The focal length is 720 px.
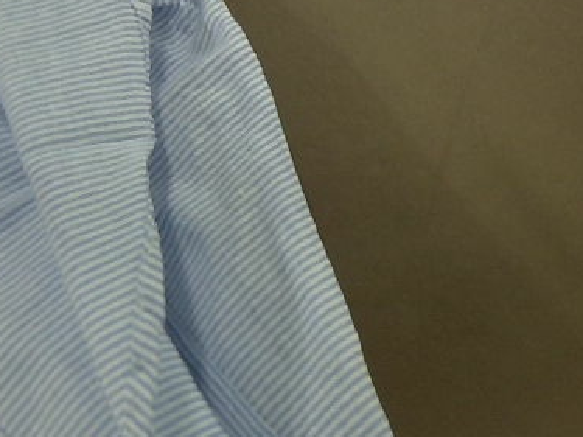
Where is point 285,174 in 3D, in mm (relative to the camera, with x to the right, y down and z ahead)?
(-2, -12, 204)

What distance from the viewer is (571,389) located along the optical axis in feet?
0.679

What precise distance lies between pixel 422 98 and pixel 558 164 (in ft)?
0.154

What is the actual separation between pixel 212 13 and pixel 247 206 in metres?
0.068

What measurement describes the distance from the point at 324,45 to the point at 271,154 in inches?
2.09

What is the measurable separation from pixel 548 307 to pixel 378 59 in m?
0.094

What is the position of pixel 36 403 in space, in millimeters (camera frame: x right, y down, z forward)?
(-65, 48, 190)

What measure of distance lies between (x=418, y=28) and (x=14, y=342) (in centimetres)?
15.3

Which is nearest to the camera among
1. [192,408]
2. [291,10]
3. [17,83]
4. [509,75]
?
[192,408]

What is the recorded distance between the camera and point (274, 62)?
0.791 feet

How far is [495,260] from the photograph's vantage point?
216 mm

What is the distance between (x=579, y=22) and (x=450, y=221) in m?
0.075

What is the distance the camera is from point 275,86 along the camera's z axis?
240 mm

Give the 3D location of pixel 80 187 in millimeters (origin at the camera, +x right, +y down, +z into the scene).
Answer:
(-54, -8, 188)

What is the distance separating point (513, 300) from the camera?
0.701ft

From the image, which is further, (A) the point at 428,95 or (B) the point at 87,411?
(A) the point at 428,95

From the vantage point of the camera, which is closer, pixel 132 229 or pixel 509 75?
pixel 132 229

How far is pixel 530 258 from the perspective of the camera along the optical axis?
214 millimetres

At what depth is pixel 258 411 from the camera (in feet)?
0.595

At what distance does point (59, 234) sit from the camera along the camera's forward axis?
0.184 meters

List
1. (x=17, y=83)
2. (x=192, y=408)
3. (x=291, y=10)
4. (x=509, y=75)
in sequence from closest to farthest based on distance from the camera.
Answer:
(x=192, y=408)
(x=17, y=83)
(x=509, y=75)
(x=291, y=10)

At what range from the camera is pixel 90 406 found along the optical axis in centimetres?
18.6

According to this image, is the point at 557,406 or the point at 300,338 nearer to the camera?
the point at 300,338
